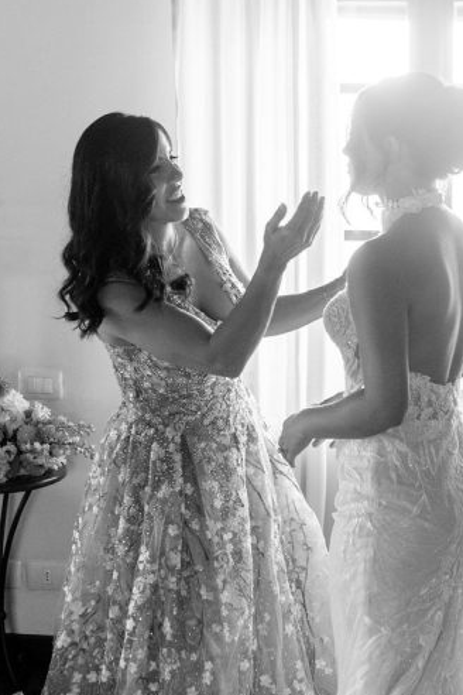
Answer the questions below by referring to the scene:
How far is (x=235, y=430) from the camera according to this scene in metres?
2.85

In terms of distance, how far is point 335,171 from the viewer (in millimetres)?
3526

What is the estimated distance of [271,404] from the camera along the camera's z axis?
141 inches

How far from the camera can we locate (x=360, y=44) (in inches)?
152

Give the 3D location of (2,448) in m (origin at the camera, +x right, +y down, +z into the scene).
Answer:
(-0.66, 0.29, 3.47)

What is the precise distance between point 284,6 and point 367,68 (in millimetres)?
465

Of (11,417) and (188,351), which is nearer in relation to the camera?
(188,351)

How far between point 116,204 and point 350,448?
75 cm

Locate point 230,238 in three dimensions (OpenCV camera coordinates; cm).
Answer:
(0, -32, 354)

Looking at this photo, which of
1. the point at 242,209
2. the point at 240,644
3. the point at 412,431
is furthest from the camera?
the point at 242,209

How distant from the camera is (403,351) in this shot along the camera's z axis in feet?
7.05

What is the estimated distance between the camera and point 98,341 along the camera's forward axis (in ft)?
12.6

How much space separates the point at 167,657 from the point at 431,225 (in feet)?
3.82

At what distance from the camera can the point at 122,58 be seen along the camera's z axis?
3754 mm

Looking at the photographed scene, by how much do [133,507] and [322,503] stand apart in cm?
94

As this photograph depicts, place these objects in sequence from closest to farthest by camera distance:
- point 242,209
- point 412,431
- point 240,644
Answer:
point 412,431 → point 240,644 → point 242,209

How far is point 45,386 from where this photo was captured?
12.7 ft

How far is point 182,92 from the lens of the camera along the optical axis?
3.53 meters

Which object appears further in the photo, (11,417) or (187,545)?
(11,417)

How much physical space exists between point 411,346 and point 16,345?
6.57 feet

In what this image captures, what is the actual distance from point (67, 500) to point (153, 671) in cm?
131

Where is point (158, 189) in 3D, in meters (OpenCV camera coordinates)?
(-0.16, -0.35, 2.66)

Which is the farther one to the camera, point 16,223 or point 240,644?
point 16,223
